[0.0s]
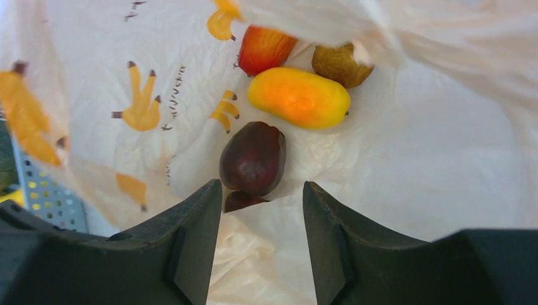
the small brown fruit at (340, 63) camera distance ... 29.2 centimeters.
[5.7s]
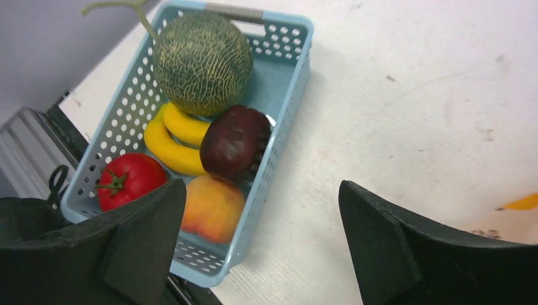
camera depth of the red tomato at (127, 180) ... 31.4 centimeters.
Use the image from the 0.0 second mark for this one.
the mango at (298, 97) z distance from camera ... 29.3 centimeters.
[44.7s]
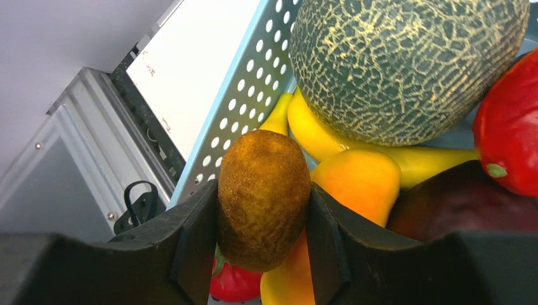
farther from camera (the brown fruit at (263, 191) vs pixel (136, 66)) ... Pixel (136, 66).
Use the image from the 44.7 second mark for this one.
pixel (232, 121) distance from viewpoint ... 20.5 centimeters.
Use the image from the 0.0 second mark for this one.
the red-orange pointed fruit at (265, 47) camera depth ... 32.1 centimeters.
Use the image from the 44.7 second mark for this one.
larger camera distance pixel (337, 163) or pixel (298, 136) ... Pixel (298, 136).
